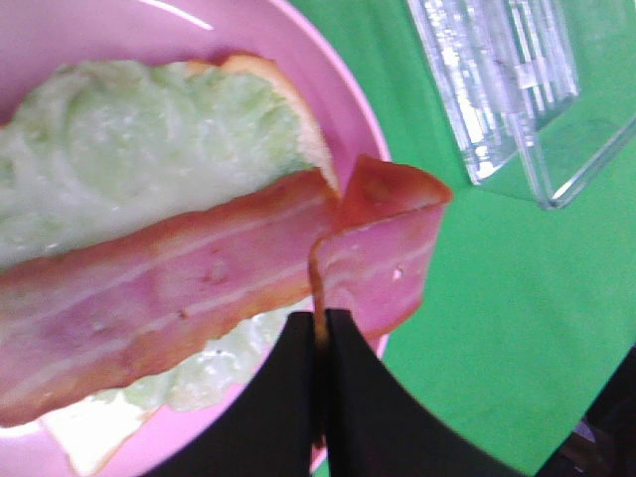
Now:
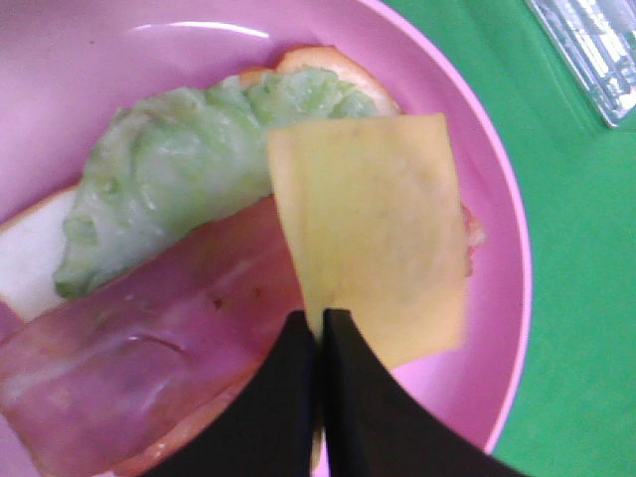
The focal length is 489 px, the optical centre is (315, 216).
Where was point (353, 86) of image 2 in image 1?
[284, 100]
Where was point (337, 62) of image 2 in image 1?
[275, 75]
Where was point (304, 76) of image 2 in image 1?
[244, 80]
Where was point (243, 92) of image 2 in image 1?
[187, 80]
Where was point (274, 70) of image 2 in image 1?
[219, 67]
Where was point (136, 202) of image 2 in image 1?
[63, 155]
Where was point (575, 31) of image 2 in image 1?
[460, 101]
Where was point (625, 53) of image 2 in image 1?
[492, 128]
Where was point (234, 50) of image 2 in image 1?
[181, 38]
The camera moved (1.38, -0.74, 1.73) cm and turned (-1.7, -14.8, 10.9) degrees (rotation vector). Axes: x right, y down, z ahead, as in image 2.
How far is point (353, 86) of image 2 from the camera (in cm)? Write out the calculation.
Same point in image 1: (284, 100)
Lens distortion: small
With the camera's turn undone = (284, 100) rotated by (1.7, 14.8, -10.9) degrees = (388, 79)
Shift in x = 388 − 353 = 35 px
Pixels from centre = 388 − 315 = 73 px
Depth = (focal length × move right − pixels from centre × move ahead) / shift = (489 × 1.38 − 73 × 1.73) / 35 = (674.82 − 126.29) / 35 = 548.53 / 35 = 15.7 cm
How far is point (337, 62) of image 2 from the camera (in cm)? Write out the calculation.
Same point in image 1: (275, 75)
Lens distortion: small
With the camera's turn undone = (275, 75) rotated by (1.7, 14.8, -10.9) degrees = (374, 57)
Shift in x = 374 − 337 = 37 px
Pixels from centre = 374 − 315 = 59 px
Depth = (focal length × move right − pixels from centre × move ahead) / shift = (489 × 1.38 − 59 × 1.73) / 37 = (674.82 − 102.07) / 37 = 572.75 / 37 = 15.5 cm
